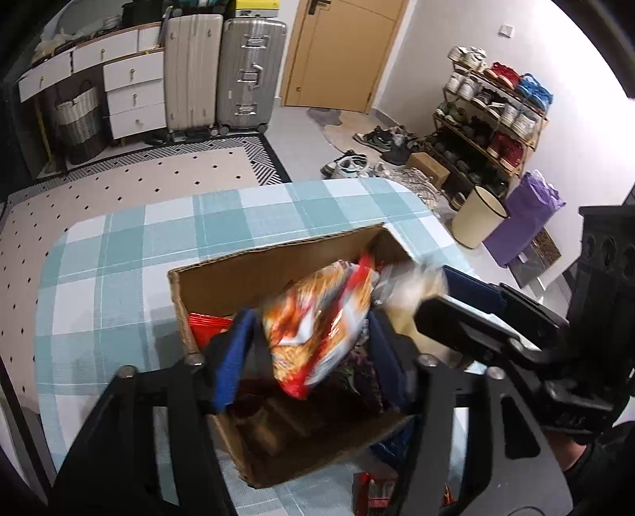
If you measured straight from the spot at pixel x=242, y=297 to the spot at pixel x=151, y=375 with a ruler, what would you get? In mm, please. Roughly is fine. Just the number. 145
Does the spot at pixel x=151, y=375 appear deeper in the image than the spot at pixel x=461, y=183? no
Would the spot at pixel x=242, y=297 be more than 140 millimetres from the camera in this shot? yes
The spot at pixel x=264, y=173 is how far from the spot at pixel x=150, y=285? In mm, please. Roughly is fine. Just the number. 990
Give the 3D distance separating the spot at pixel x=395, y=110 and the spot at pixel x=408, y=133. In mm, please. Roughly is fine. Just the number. 509
